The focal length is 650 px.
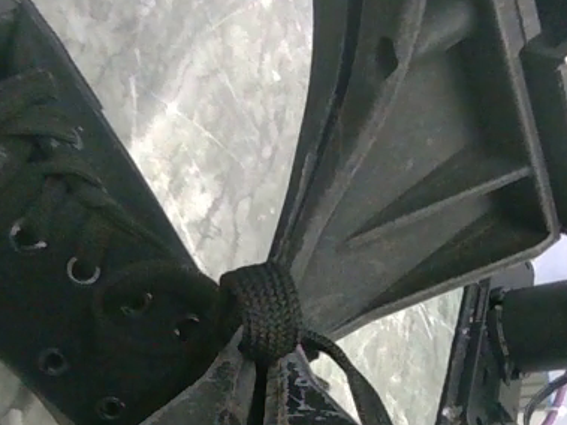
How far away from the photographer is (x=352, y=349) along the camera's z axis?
340mm

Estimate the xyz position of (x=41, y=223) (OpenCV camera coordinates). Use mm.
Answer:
(-63, 3, 168)

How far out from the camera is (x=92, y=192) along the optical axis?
0.590ft

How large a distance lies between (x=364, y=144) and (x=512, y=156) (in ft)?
0.122

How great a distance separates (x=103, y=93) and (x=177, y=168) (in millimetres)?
42

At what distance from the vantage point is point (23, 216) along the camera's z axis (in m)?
0.167

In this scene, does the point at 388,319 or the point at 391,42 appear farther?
the point at 388,319

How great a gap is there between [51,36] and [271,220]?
0.474 ft

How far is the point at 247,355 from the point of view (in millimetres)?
120

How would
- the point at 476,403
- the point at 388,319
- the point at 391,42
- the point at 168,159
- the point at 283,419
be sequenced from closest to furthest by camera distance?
1. the point at 283,419
2. the point at 391,42
3. the point at 168,159
4. the point at 388,319
5. the point at 476,403

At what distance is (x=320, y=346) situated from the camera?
160 millimetres

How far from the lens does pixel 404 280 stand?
6.52 inches

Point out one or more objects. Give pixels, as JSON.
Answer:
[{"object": "thin black laces", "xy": [265, 312]}]

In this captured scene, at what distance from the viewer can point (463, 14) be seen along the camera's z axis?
134mm

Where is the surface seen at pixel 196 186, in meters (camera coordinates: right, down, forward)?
(-0.038, -0.011, 0.285)

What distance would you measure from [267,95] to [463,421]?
0.234 meters

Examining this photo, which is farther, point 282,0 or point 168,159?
point 282,0

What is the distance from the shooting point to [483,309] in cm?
45.8
